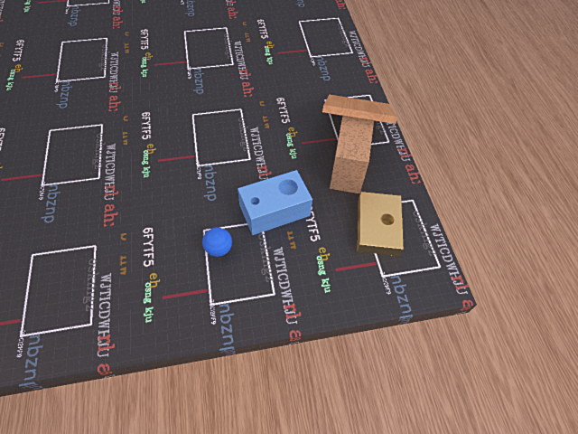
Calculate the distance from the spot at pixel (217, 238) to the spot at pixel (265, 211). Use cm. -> 6.7 centimetres.
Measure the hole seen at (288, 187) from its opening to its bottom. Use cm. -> 1.2 centimetres.
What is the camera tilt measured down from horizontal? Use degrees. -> 58°.
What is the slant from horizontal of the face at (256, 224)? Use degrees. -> 90°.
